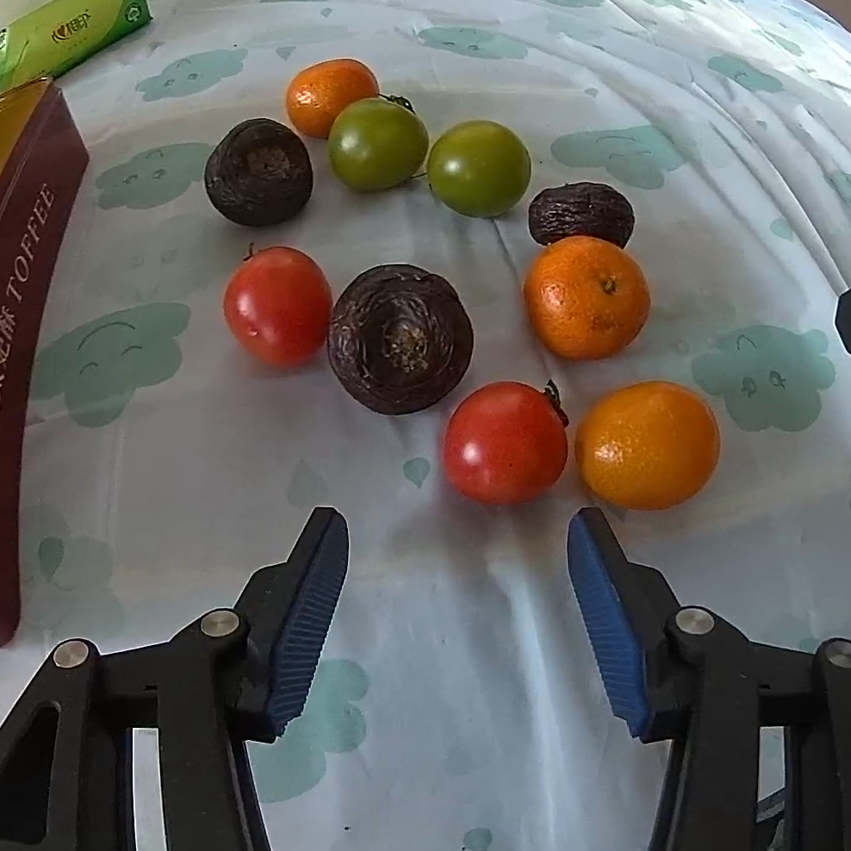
Question: If a sideways scanning beam hits the red tomato located at (x=279, y=301) after the tangerine located at (x=585, y=290), is it travelling toward the right or left?
(A) right (B) left
Answer: B

Question: After a horizontal flip of the picture, would the tangerine located at (x=585, y=290) sit further to the left or right than the red tomato located at (x=279, y=301)?
(A) right (B) left
Answer: B

